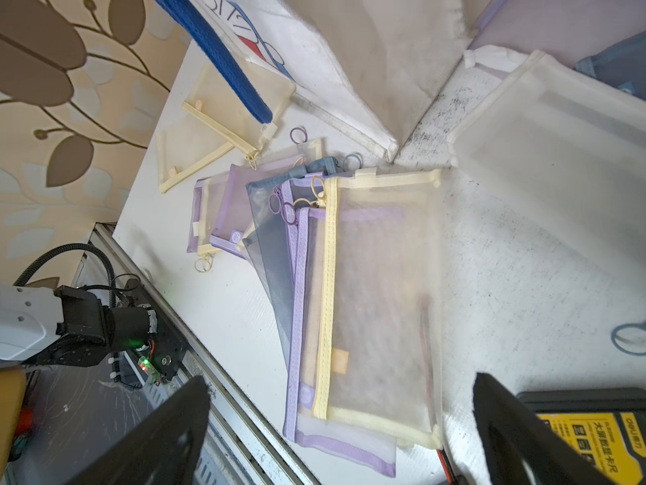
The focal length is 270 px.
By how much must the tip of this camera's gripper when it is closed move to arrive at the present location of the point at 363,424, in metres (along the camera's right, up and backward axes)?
(0.037, -0.122, -0.178)

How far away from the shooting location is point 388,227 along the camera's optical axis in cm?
29.3

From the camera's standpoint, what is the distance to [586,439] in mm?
183

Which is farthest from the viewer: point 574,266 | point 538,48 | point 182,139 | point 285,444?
point 182,139

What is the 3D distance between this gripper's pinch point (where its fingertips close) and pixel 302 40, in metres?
0.195

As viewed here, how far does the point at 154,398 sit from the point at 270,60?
505 mm

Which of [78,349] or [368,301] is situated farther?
[78,349]

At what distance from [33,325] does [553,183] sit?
57.5 centimetres

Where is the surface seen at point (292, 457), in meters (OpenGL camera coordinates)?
(-0.035, -0.235, -0.324)

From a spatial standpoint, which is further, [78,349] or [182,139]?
[182,139]

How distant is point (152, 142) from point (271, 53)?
48.2 cm

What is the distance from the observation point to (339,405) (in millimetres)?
278

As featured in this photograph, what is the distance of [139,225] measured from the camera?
0.586 metres

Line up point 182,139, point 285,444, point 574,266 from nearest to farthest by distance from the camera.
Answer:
point 574,266, point 285,444, point 182,139

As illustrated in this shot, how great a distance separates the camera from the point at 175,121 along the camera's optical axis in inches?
22.21

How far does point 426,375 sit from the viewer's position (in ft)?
0.853

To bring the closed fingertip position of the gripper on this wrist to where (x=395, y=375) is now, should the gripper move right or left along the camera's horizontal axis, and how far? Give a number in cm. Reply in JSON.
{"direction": "right", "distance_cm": 6.9}

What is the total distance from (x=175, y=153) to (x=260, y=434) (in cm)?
48.0

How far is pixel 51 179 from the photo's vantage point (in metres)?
0.587

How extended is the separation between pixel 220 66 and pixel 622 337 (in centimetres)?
36.7

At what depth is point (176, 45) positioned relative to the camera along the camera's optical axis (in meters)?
0.636

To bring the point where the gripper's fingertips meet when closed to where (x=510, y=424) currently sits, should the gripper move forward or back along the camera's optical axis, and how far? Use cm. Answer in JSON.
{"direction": "back", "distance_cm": 2.1}

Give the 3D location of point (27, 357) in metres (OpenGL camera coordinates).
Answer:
(-0.360, -0.130, -0.350)

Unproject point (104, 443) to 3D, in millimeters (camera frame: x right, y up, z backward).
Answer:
(-396, -339, -516)

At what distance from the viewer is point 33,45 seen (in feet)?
1.604

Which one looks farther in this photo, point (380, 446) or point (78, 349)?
point (78, 349)

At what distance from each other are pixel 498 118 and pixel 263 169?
297 mm
